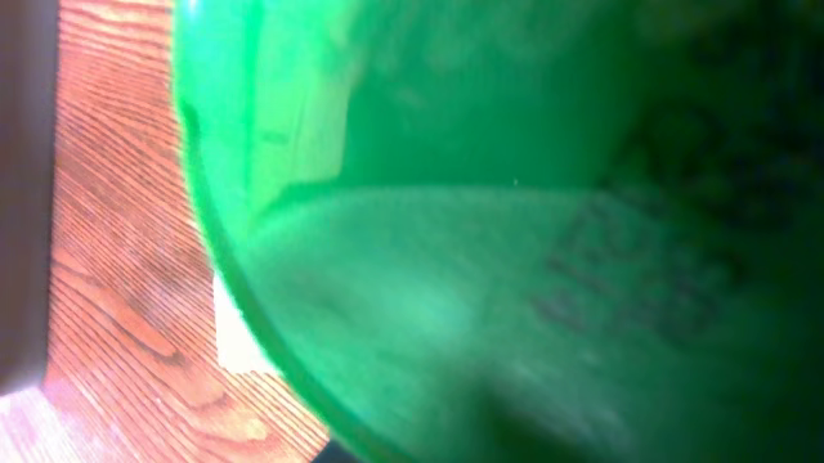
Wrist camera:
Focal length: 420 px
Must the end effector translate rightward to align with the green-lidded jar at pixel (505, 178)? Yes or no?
Yes

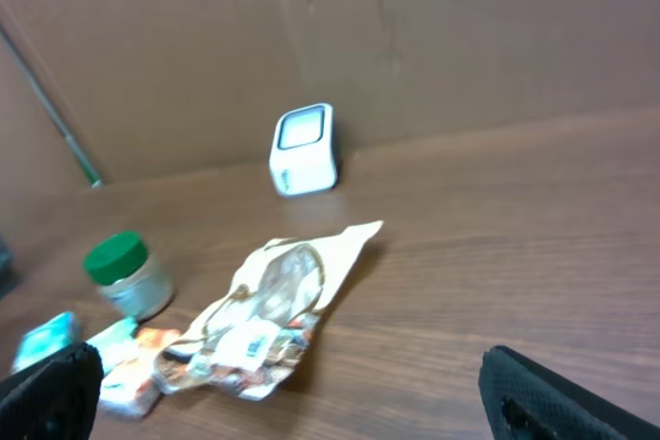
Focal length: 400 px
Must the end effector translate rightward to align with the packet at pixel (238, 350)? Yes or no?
No

